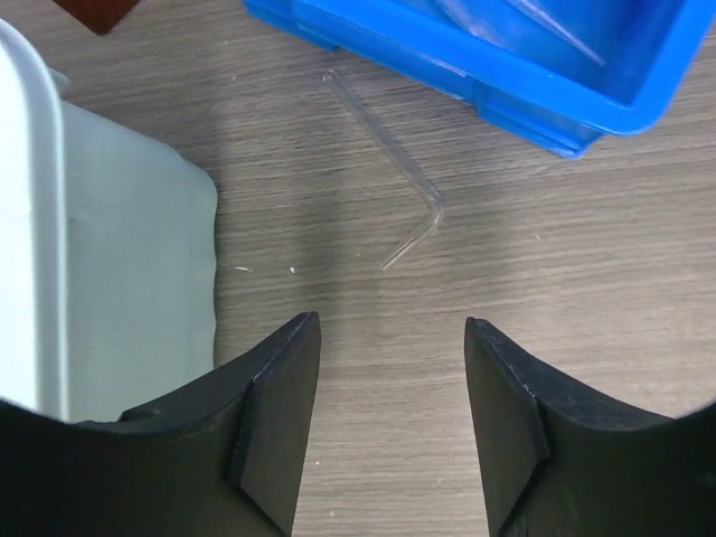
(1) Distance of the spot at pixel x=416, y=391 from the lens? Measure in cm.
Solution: Depth: 25.5 centimetres.
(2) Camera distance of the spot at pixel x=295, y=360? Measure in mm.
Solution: 117 millimetres, roughly.
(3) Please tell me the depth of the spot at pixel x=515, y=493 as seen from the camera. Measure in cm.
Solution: The spot at pixel x=515, y=493 sits about 8.5 centimetres away.
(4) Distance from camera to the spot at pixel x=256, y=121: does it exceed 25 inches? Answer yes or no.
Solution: No
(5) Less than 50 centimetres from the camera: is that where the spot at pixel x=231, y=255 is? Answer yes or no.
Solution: Yes
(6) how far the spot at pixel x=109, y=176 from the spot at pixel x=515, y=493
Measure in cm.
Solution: Close to 15.4 centimetres.
